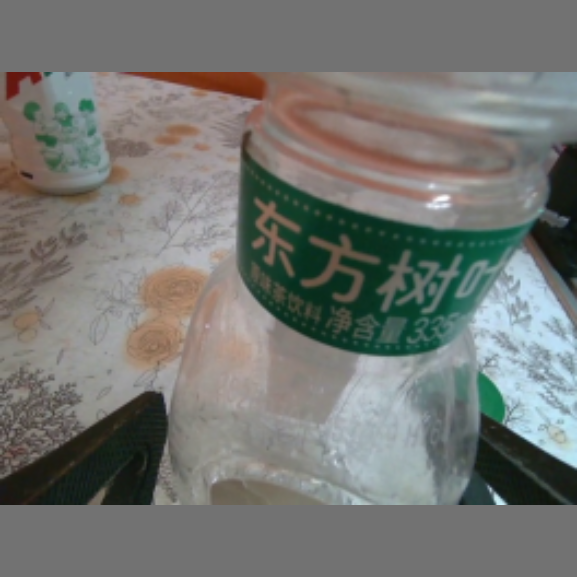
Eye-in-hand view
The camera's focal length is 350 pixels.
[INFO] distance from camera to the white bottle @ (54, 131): 24.5 cm.
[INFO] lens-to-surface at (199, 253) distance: 24.4 cm.
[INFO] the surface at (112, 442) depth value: 6.7 cm.
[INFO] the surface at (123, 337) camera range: 18.2 cm.
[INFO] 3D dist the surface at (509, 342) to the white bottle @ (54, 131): 33.8 cm.
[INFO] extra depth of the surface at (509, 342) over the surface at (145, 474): 13.9 cm.
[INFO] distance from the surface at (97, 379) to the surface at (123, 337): 2.6 cm.
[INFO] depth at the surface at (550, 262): 29.9 cm.
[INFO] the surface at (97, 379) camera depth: 16.2 cm.
